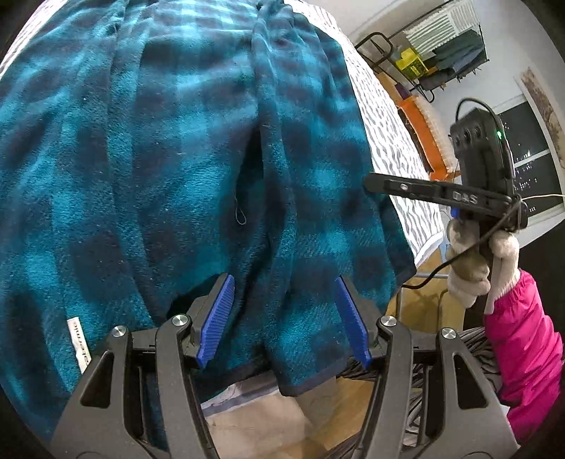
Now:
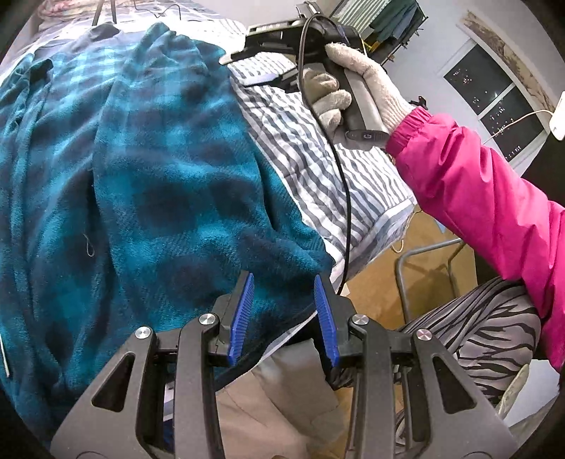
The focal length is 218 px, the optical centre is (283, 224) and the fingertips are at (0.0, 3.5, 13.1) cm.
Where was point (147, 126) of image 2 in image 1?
[301, 103]
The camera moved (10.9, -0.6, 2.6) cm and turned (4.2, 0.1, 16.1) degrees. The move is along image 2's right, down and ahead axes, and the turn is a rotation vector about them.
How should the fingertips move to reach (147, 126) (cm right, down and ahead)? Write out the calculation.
In image 1: (301, 103)
Lens distortion: too large to triangulate
Estimated depth ≈ 16.1 cm
Right of the camera ≈ -12.9 cm
Down from the camera ≈ -9.3 cm
From the fingertips = (right, down, depth) - fingertips = (-12.9, -9.3, 16.1) - (0.0, 3.5, 13.1) = (-12.9, -12.8, 3.0) cm
If I closed now, would that point be between the fingertips? no
